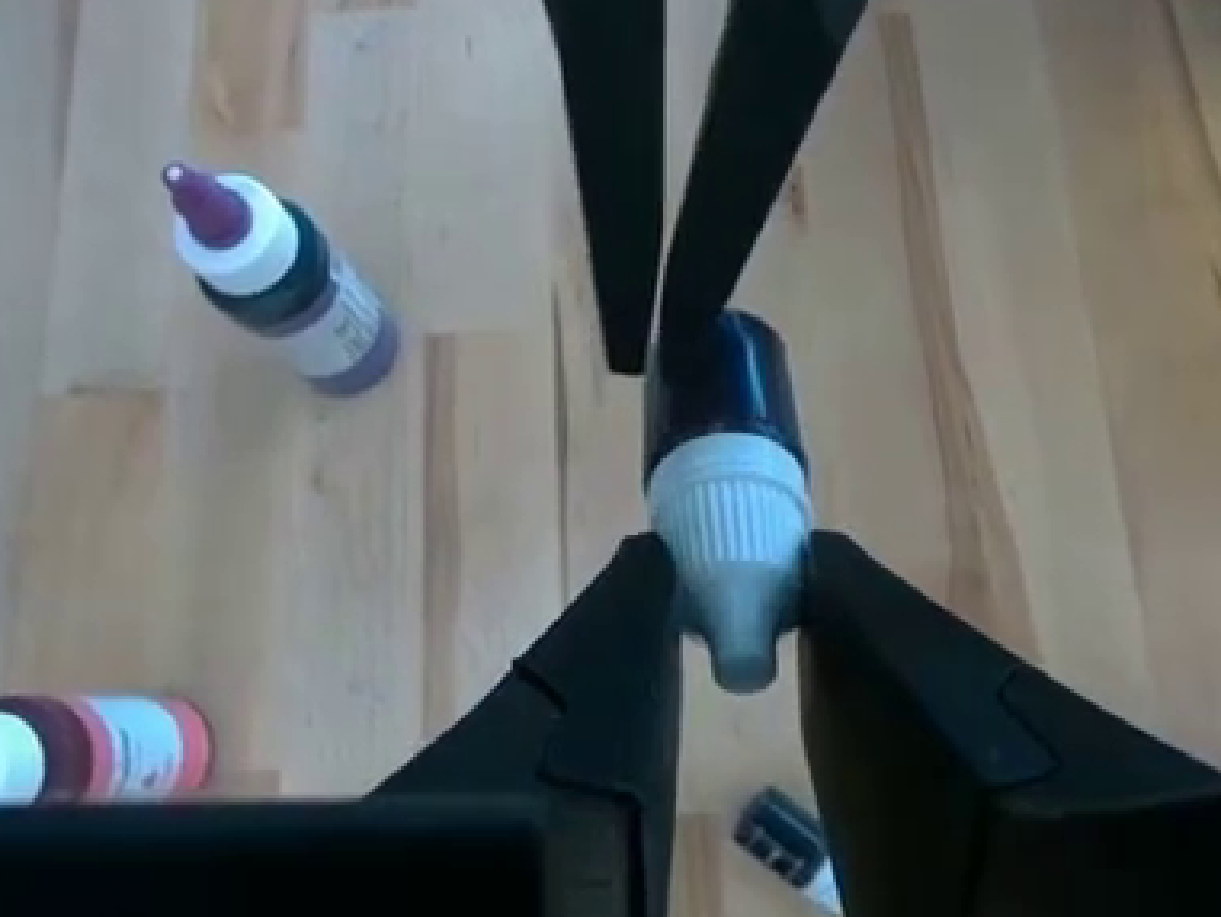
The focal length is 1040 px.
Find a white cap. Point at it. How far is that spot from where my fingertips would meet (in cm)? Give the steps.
Where the fingertips would meet: at (760, 595), depth ≈ 10.9 cm
White cap: at (732, 504), depth ≈ 10.4 cm
Ahead = object depth - fingertip depth = 10.4 - 10.9 = -0.5 cm
Right of the fingertips ≈ -0.3 cm
Down from the fingertips ≈ -1.0 cm
Distance = √(ahead² + right² + down²) = √((-0.5)² + (-0.3)² + (-1.0)²) = 1.2 cm
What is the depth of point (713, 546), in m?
0.102
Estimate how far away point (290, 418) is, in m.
0.342
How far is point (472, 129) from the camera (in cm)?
36.8
